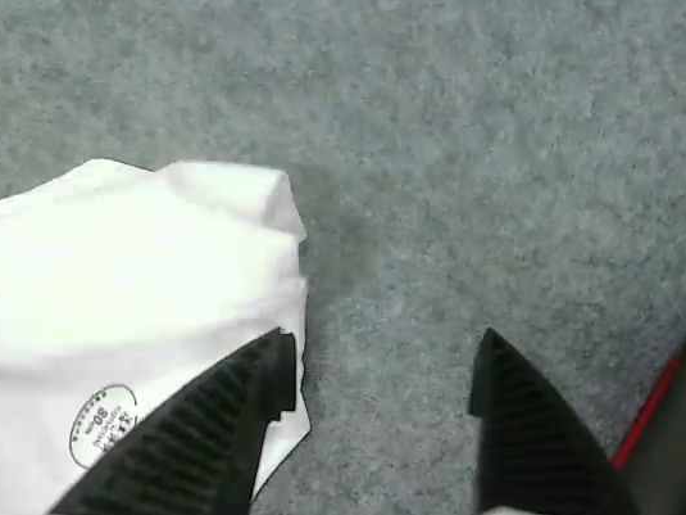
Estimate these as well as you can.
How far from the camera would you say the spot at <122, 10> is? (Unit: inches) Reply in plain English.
Seen from the camera, the spot at <122, 10> lies at a depth of 7.9 inches.
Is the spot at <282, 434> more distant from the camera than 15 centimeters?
yes
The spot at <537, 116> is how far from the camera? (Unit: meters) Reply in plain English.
The distance between the lens and the spot at <537, 116> is 0.213 meters.
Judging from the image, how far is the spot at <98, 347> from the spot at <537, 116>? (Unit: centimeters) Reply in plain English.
The distance from the spot at <98, 347> to the spot at <537, 116> is 17.5 centimeters.
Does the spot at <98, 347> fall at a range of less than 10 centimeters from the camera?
no
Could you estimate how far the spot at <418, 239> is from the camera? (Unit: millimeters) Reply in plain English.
Looking through the camera, the spot at <418, 239> is about 214 millimeters away.
